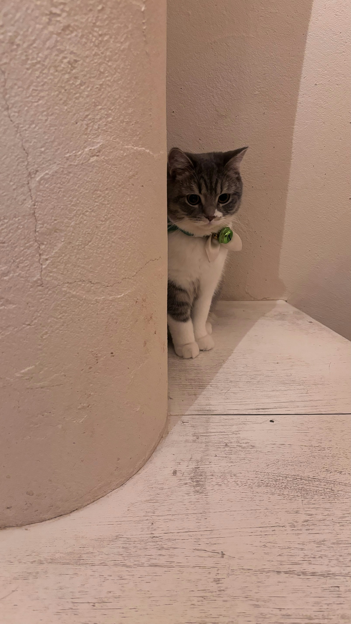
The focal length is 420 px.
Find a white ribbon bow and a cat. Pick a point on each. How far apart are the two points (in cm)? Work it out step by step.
White ribbon bow: at (217, 244), depth ≈ 64.1 cm
Cat: at (189, 237), depth ≈ 63.3 cm
Difference in the image plane ≈ 4.3 cm
Depth difference = 64.1 - 63.3 = 0.8 cm
Total distance = √(difference in the image plane² + depth difference²) = √(4.3² + 0.8²) = 4.4 cm
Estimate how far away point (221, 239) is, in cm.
63.7
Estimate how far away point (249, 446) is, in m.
0.490
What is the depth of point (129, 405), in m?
0.435
